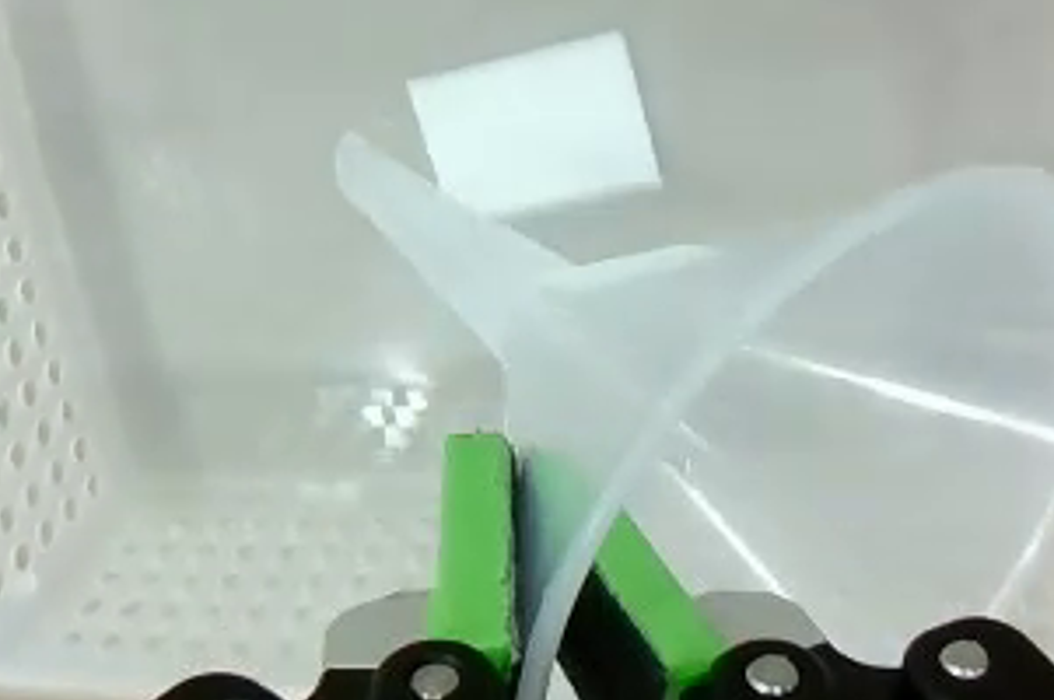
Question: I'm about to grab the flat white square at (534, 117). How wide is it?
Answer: 35 millimetres

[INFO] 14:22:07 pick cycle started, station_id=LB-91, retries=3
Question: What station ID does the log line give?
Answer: The station ID is LB-91.

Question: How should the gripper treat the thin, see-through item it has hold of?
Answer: Grip gently and lift slowly.

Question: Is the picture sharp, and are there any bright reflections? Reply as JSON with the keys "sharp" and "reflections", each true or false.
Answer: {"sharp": false, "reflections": true}

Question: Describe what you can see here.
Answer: A gripper with green fingers holds a thin, translucent, bendy item above a pale container with holes in its sides, where a white four-sided item also lies.

